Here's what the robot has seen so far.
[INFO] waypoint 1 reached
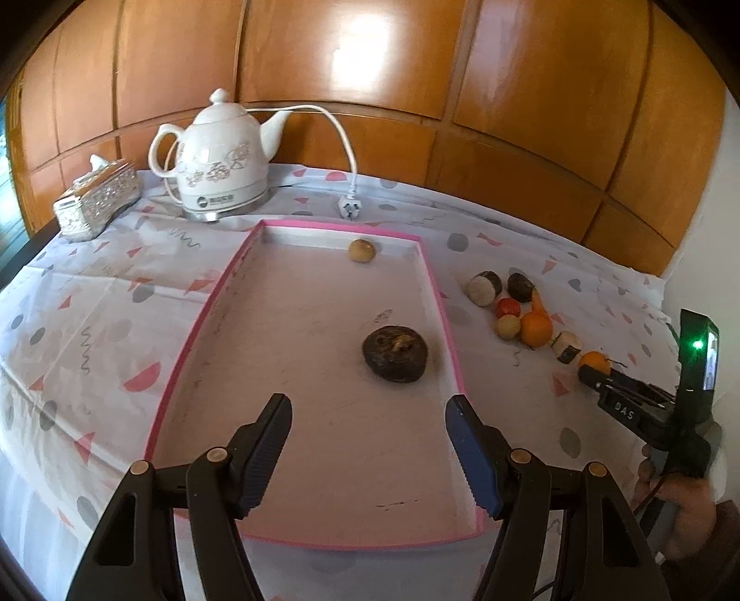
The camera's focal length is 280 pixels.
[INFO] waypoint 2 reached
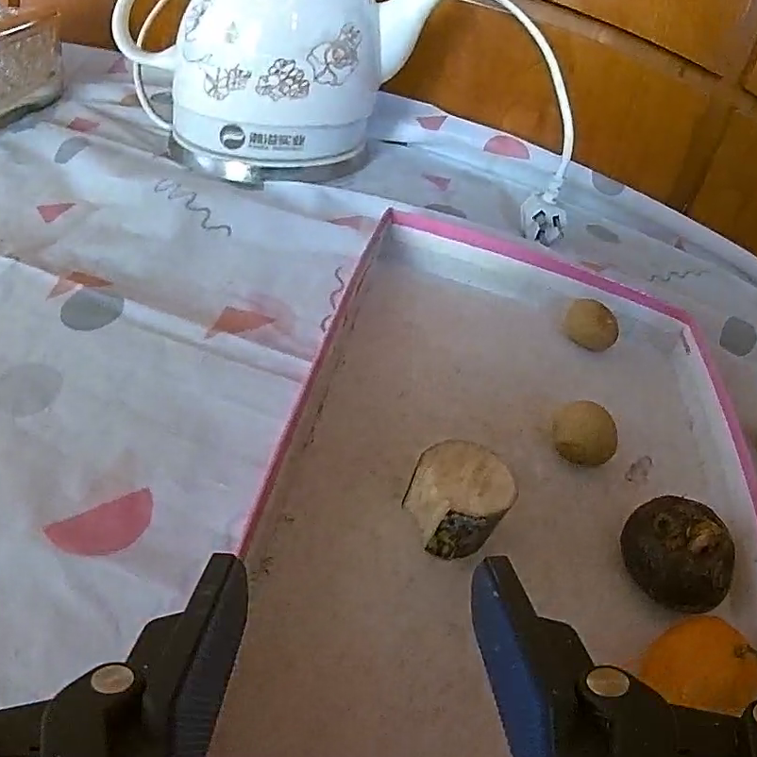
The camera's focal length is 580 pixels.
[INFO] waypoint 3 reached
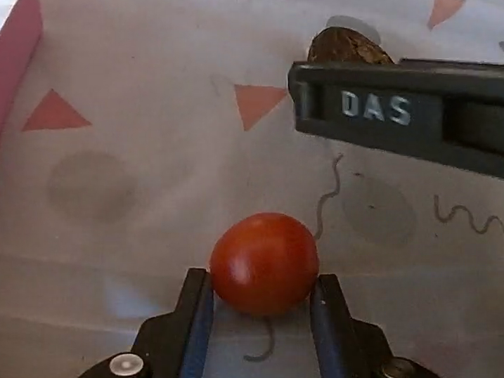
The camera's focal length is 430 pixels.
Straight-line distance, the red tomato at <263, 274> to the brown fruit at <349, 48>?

120 millimeters.

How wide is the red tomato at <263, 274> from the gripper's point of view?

29 millimeters.

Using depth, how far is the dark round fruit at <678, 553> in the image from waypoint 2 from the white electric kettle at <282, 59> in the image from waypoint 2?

336 millimeters.

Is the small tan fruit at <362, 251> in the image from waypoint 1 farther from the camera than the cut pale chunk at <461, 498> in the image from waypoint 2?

Yes.

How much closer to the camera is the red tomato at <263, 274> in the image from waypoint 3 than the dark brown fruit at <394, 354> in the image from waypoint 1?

88 millimeters.

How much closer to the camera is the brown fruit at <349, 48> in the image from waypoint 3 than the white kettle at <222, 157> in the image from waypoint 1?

112 millimeters.

